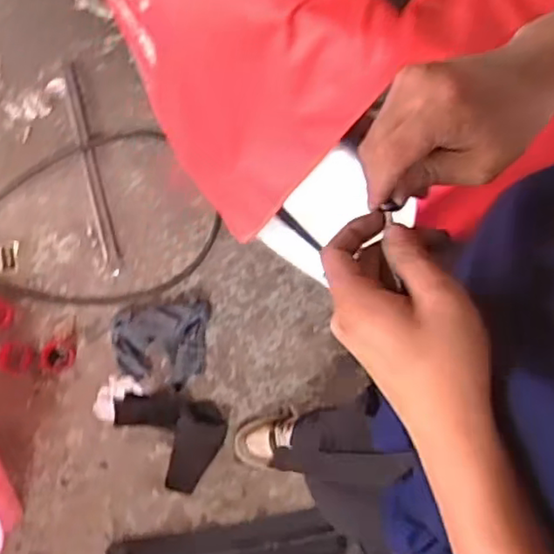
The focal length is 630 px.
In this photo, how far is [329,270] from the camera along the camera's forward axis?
1.197 ft

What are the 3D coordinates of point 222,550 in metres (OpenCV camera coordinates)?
(-0.119, 0.583, 1.352)

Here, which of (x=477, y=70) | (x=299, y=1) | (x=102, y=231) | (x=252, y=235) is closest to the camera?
(x=477, y=70)

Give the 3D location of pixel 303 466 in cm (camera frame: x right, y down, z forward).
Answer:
(2.8, 21.5, 73.3)

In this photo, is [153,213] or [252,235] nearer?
[252,235]

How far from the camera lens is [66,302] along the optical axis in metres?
1.538

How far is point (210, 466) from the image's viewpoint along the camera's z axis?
147.7 centimetres

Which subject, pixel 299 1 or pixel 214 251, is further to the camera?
pixel 214 251

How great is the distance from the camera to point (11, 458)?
1420 mm

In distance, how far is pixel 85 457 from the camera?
4.755 ft

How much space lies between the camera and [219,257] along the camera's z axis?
1614 millimetres

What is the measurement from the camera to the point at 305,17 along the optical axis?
2.566 feet

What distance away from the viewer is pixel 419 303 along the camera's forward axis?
0.341m

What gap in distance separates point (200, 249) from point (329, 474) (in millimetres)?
979

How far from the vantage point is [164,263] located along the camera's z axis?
160.0 centimetres

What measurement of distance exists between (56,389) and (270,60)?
101.2cm

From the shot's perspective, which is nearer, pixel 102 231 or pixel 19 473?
pixel 19 473

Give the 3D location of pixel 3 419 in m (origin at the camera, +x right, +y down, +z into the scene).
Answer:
(-0.643, 0.336, 1.436)

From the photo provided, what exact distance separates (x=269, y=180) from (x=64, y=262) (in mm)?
788

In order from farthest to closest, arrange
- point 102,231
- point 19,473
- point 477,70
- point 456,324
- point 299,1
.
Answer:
point 102,231, point 19,473, point 299,1, point 477,70, point 456,324

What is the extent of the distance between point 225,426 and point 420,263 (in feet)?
3.961

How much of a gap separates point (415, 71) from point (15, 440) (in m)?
1.361

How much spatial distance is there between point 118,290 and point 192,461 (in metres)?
0.453
